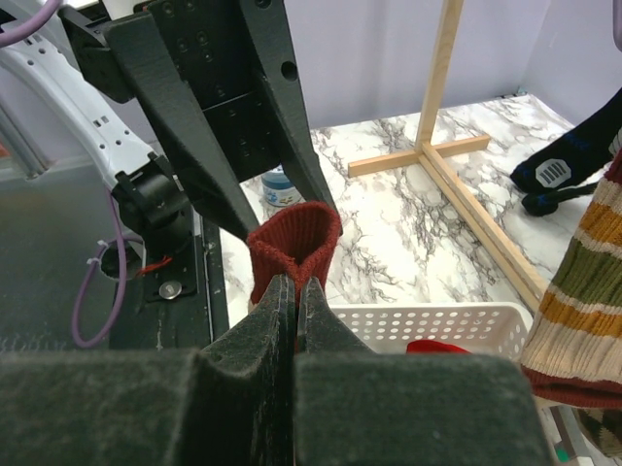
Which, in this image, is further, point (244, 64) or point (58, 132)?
point (58, 132)

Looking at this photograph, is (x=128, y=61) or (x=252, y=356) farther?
(x=128, y=61)

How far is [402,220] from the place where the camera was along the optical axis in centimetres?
59.5

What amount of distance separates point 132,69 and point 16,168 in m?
0.741

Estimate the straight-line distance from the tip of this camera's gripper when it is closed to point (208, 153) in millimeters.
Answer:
71

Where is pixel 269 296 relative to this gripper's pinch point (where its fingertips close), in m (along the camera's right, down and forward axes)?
(-0.008, -0.001, -0.032)

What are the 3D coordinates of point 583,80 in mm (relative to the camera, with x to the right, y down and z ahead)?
(520, -300, 725)

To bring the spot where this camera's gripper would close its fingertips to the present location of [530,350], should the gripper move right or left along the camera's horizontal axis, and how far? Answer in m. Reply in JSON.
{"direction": "right", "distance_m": 0.134}

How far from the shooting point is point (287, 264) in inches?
5.45

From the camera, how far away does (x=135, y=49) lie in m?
0.153

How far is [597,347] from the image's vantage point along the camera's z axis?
0.649ft

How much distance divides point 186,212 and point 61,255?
198 mm

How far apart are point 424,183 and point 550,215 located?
200mm

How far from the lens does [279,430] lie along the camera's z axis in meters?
0.065

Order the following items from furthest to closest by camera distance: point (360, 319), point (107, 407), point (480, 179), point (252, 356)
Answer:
1. point (480, 179)
2. point (360, 319)
3. point (252, 356)
4. point (107, 407)

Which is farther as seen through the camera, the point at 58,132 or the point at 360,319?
the point at 58,132

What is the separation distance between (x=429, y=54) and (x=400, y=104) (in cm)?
11.2

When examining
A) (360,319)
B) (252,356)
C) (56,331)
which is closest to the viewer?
(252,356)

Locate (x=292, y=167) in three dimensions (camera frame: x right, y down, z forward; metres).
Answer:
(-0.011, -0.035, 0.195)

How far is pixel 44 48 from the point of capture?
414 millimetres

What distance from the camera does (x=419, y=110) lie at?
33.88 inches

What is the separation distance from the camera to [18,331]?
487mm

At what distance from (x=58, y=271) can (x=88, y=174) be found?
0.228m

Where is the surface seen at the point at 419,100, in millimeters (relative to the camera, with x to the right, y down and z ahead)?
(234, -301, 843)

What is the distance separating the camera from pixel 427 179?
65.9 cm

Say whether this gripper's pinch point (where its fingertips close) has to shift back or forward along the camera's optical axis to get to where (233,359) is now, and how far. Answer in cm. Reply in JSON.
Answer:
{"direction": "back", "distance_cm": 7.8}

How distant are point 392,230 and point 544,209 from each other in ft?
0.755
